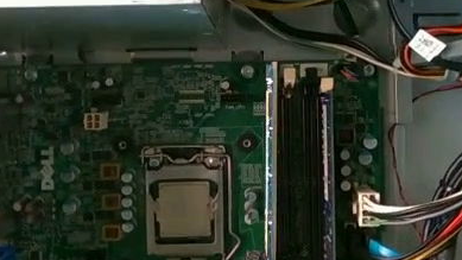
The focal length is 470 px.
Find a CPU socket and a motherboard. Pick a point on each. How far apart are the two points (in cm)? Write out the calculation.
CPU socket: at (188, 178), depth ≈ 27.9 cm
Motherboard: at (127, 196), depth ≈ 28.3 cm
Gap in the image plane ≈ 3.9 cm
Depth gap = 28.3 − 27.9 = 0.4 cm
Distance = √(gap in the image plane² + depth gap²) = √(3.9² + 0.4²) = 3.9 cm
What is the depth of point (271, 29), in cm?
27.8
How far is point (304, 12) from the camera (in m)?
0.296
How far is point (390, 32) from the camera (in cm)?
29.3
